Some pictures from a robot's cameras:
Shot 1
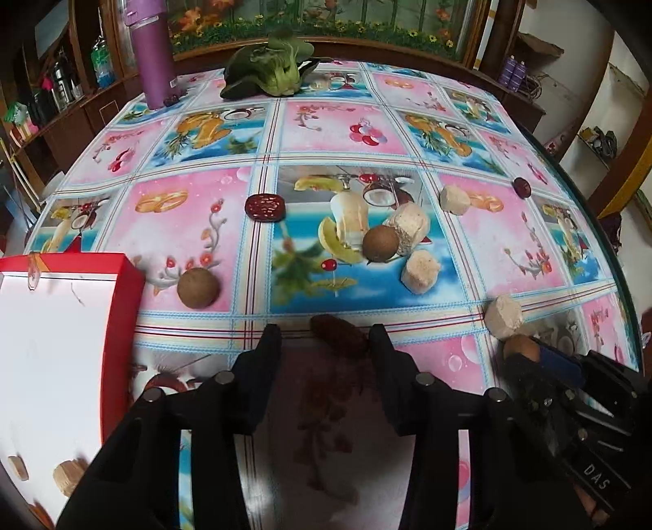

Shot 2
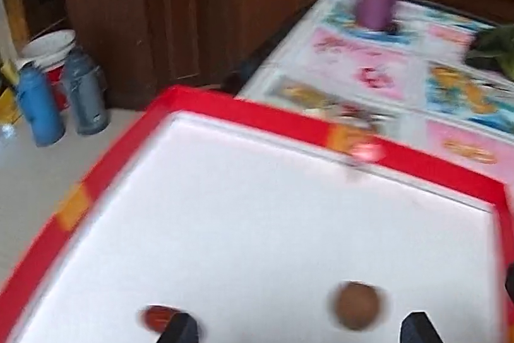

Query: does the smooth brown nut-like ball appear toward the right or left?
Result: right
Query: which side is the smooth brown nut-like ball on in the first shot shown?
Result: left
